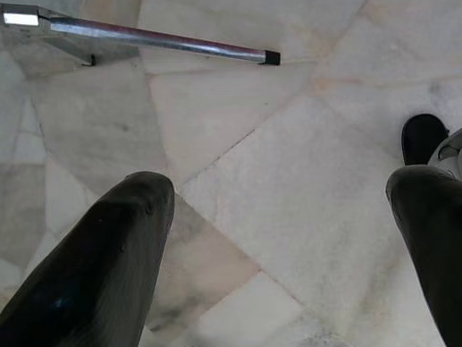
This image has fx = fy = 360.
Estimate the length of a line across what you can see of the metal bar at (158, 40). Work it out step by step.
Physical size ≈ 34.8 cm
Edges: (50, 22), (279, 61)
Size in the image = √((279 - 50)² + (61 - 22)²) = 232 px
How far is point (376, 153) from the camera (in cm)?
61.7
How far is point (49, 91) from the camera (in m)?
0.795
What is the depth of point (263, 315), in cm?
70.7
